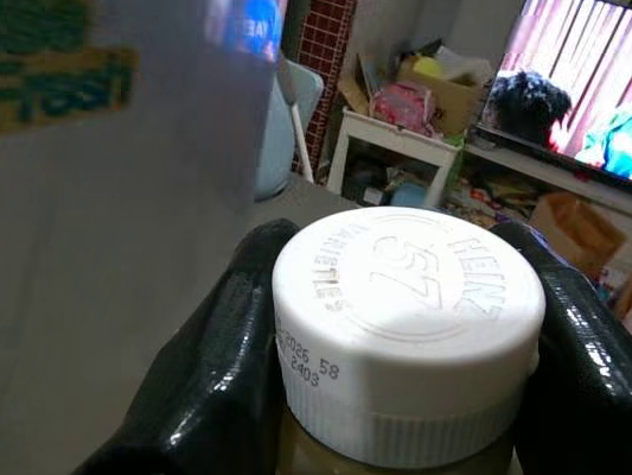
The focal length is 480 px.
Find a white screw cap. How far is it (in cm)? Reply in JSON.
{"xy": [409, 318], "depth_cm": 5.9}
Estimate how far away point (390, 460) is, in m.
0.061
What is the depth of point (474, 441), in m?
0.062
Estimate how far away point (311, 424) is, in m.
0.063
